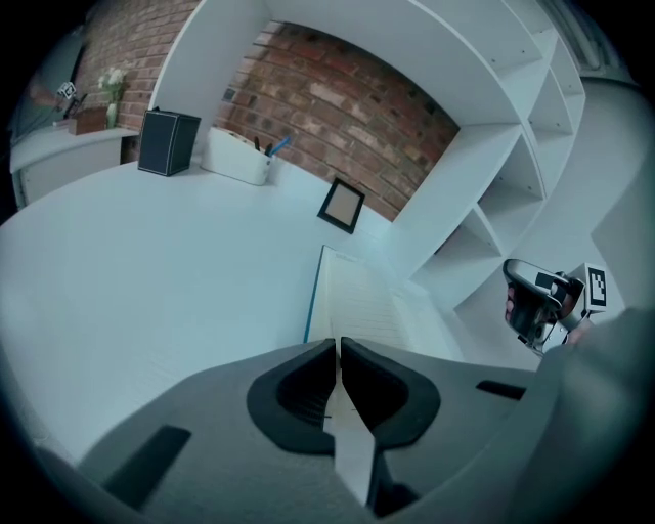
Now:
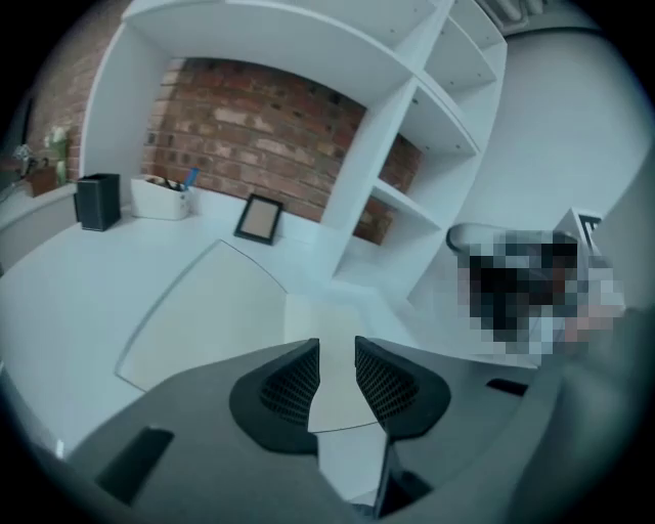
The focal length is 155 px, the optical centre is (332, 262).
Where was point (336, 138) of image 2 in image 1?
[422, 145]
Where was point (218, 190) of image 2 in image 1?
[300, 165]
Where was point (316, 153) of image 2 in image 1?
[402, 154]
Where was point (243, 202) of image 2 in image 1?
[327, 183]
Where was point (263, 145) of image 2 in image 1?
[354, 133]
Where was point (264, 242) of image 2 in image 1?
[345, 229]
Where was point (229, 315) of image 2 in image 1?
[346, 300]
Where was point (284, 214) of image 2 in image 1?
[362, 205]
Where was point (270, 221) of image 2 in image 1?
[353, 210]
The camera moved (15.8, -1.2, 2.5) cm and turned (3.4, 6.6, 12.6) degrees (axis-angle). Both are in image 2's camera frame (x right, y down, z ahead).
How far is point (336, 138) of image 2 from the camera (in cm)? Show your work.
Same point in image 1: (422, 145)
Lens distortion: too large to triangulate
Depth ~ 44.8 cm
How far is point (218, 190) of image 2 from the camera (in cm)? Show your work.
Same point in image 1: (300, 165)
Lens distortion: too large to triangulate
Depth ~ 44.4 cm
